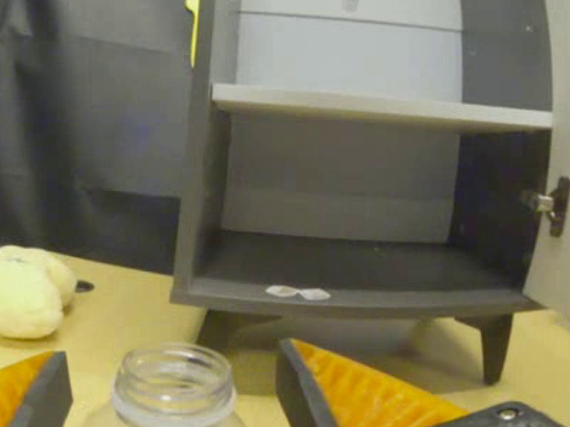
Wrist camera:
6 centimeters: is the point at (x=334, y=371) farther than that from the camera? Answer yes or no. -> Yes.
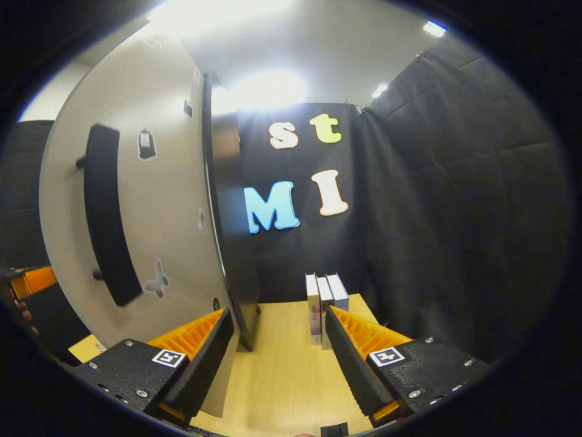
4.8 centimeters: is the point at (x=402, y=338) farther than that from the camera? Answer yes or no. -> Yes.
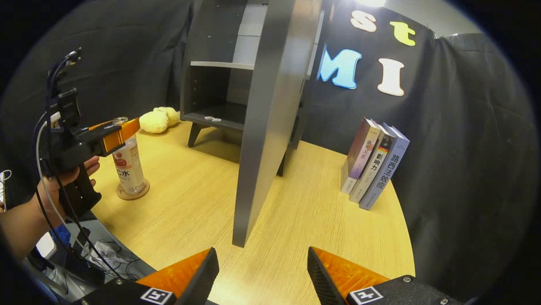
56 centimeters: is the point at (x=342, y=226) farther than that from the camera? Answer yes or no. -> No.
